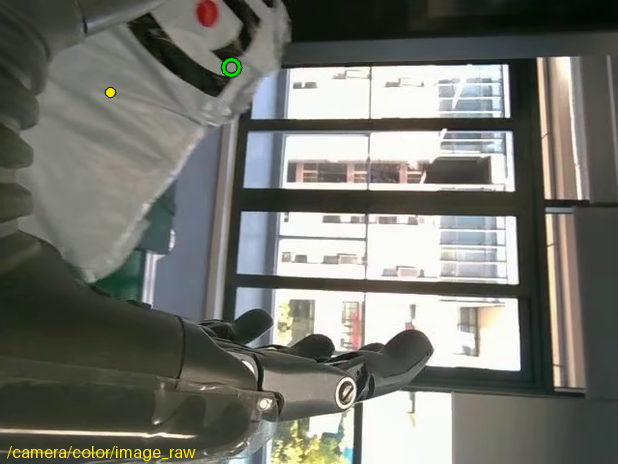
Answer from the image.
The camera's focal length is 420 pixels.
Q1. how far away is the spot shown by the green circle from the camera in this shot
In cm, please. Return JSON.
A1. {"result_cm": 37.3}

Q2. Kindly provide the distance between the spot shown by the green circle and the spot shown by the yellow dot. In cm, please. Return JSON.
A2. {"result_cm": 10.3}

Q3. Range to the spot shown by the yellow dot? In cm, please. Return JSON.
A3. {"result_cm": 34.3}

